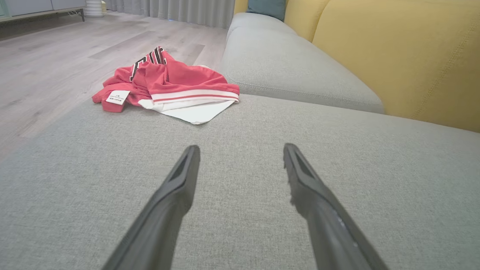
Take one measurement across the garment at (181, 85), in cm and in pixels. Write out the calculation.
True size ≈ 22.5 cm
Opposite edges: (113, 76), (238, 94)
Apparent size = √((238 - 113)² + (94 - 76)²) = 126 px
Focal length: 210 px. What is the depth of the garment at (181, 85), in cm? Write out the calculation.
Distance = focal length × true size / apparent size = 210 × 22.5 / 126 = 37.5 cm
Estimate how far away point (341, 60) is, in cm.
107.5
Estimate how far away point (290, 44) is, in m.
1.06
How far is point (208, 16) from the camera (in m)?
3.35
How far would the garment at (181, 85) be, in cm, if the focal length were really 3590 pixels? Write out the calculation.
Distance = focal length × true size / apparent size = 3590 × 22.5 / 126 = 641.1 cm
